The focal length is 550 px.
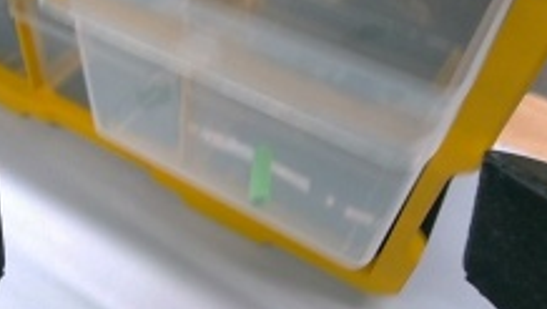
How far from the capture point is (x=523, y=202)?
0.090 m

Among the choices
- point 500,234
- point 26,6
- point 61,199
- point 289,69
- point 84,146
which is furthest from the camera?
point 84,146

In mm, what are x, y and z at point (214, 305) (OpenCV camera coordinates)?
(-32, 80, 292)

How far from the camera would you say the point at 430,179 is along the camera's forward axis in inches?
9.27

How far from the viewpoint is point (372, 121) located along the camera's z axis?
126mm

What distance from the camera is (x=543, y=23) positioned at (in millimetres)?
176

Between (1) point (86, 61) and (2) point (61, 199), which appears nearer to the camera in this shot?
(1) point (86, 61)

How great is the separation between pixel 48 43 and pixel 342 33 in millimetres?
201

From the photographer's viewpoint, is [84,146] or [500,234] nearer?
[500,234]

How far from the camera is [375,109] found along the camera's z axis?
125 mm

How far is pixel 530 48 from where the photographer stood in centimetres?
18.4

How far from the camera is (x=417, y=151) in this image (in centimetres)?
12.7

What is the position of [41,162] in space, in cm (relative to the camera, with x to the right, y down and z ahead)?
(-15.1, 0.5, 33.8)

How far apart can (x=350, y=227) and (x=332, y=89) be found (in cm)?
6.0

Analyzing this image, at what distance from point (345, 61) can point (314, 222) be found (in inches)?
2.69

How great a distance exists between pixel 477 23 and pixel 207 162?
9.5 cm

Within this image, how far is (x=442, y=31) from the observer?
0.186 meters
